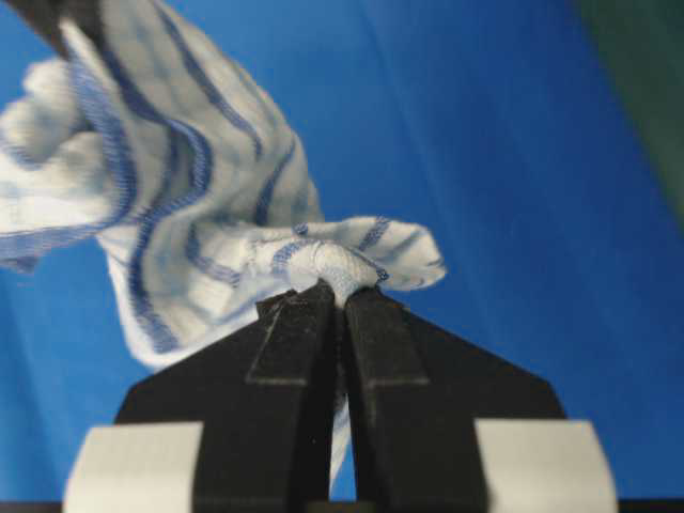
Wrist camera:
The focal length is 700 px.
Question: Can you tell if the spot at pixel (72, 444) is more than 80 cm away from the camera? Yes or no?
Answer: No

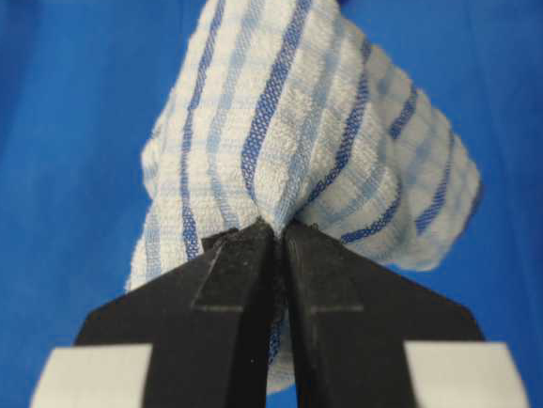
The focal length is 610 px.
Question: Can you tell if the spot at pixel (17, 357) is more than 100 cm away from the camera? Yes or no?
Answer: No

